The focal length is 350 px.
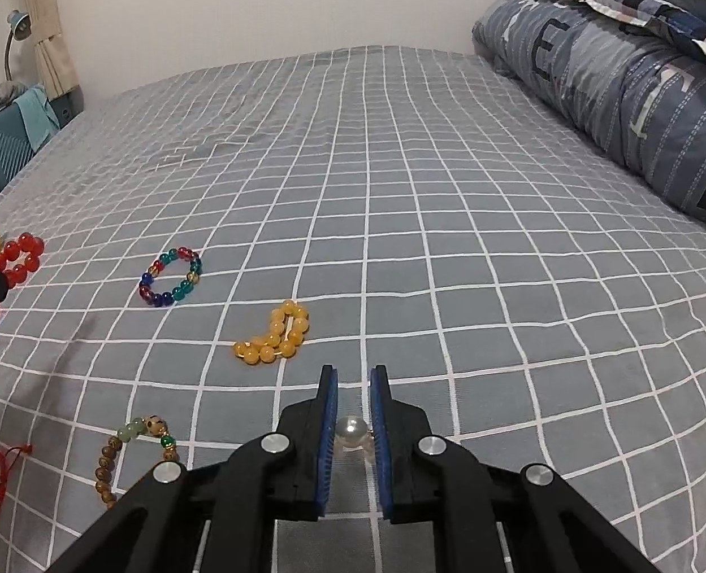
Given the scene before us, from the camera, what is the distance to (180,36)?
813mm

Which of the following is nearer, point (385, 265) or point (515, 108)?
point (385, 265)

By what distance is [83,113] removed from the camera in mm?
859

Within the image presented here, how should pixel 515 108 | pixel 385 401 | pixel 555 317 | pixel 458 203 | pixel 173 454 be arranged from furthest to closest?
pixel 515 108, pixel 458 203, pixel 555 317, pixel 173 454, pixel 385 401

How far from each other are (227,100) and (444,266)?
756 millimetres

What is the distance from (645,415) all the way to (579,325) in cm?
8.4

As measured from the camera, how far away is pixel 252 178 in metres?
0.418

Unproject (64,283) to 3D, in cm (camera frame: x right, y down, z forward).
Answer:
(-31.1, -0.5, 27.9)

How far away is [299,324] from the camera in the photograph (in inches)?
8.79

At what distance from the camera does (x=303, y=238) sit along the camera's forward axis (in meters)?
0.303

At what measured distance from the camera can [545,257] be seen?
0.268m

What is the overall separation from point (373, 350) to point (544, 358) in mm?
112

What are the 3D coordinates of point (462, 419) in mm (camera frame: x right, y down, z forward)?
(59, 73, 174)

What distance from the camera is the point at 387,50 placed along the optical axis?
0.858 m

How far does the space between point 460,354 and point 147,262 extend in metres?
0.288

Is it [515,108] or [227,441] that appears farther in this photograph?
[515,108]

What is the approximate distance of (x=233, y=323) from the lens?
0.766 feet

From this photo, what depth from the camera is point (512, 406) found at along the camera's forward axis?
17.6 centimetres

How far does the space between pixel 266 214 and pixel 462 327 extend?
22.5 centimetres

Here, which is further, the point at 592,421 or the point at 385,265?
the point at 385,265

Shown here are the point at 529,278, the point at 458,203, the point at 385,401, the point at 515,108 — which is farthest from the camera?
the point at 515,108

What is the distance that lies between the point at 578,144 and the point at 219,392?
0.683 metres

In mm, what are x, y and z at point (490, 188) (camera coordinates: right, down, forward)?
(159, -114, 369)
